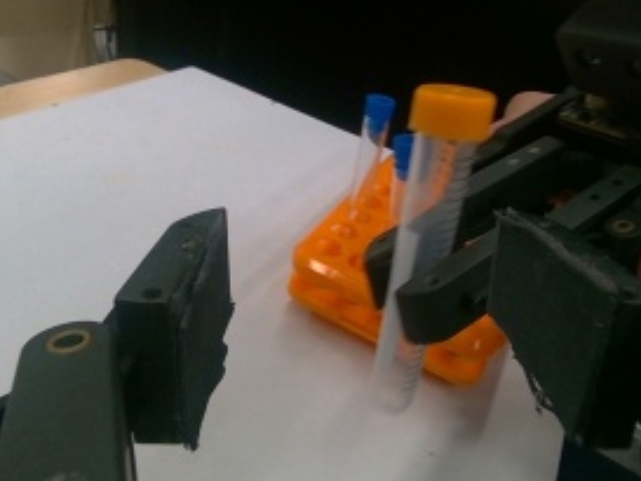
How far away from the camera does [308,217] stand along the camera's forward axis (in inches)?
16.26

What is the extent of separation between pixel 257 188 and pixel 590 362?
376 millimetres

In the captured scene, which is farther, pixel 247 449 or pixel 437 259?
pixel 247 449

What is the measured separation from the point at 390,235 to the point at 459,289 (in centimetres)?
4.0

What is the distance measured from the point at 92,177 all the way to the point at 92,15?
1607mm

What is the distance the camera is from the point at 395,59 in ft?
3.733

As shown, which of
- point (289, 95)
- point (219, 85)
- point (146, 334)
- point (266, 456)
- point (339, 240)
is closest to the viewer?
point (146, 334)

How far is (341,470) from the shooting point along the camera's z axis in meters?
0.244

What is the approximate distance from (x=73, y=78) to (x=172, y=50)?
0.938 metres

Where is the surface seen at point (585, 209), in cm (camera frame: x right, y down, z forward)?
(8.4, -1.0, 16.4)

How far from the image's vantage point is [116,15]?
1387 mm

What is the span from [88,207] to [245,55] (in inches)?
44.17

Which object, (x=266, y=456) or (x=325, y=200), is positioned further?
(x=325, y=200)

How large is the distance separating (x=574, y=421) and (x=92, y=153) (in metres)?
0.431

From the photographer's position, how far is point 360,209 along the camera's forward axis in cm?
34.1

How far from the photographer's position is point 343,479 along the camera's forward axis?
0.240 metres

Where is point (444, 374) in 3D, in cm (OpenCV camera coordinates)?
(6.9, 7.5, 28.6)

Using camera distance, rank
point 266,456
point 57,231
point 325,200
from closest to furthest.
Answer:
point 266,456, point 57,231, point 325,200

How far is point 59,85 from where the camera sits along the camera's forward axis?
0.559 m

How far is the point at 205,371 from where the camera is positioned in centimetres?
8.8

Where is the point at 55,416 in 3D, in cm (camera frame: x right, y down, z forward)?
(-3.0, 2.0, 5.7)

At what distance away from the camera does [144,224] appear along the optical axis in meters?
0.363

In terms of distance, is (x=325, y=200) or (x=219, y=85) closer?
(x=325, y=200)
